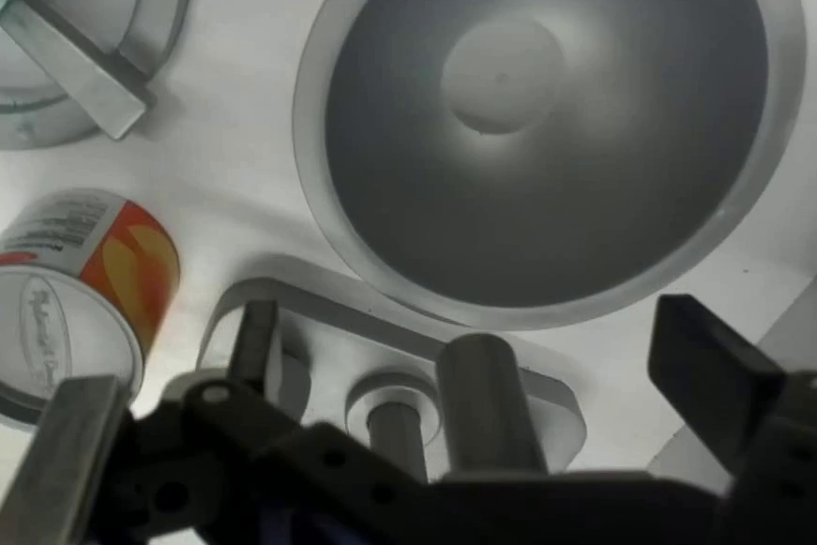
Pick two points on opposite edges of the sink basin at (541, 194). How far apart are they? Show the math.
True size ≈ 17.3 cm
Edges: (293, 122), (793, 122)
Size in the image = 793 − 293 = 500 px
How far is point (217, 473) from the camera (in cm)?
11.2
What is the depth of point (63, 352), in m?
0.22
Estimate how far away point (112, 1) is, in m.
0.24
